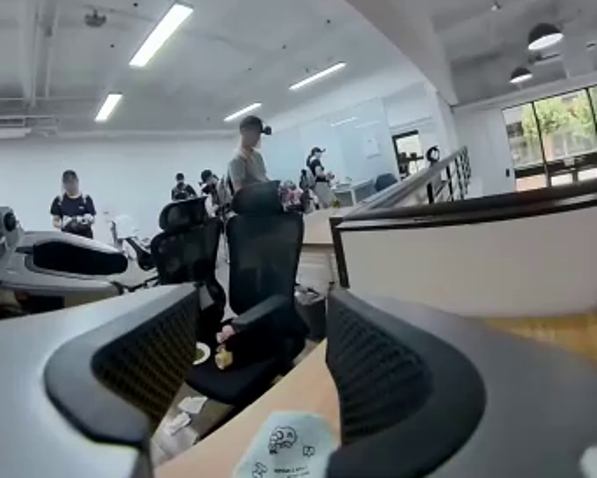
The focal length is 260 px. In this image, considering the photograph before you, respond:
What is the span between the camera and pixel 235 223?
148.2 cm

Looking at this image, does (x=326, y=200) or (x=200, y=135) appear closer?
(x=326, y=200)

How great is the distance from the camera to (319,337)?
1939mm

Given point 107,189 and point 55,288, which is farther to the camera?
point 107,189

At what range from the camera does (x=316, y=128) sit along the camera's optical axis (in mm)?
5661

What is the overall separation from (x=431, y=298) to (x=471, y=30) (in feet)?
20.873

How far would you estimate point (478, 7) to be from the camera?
10.611 feet

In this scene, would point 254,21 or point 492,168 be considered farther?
point 492,168

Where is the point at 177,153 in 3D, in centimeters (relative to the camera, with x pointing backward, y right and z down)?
(-571.9, -293.0, -199.1)

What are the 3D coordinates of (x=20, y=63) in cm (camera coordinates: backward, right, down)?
(-196.0, -401.5, -224.1)

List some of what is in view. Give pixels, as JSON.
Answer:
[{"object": "pouch", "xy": [277, 470]}]

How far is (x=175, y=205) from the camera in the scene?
1.347m

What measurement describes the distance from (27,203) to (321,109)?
650.2cm

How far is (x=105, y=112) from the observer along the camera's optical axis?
3355 millimetres

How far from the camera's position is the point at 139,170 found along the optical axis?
508.3cm

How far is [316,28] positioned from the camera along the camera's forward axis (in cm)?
370.9

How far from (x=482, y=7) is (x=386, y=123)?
297.7 centimetres

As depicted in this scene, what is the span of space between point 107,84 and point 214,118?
2.895 metres
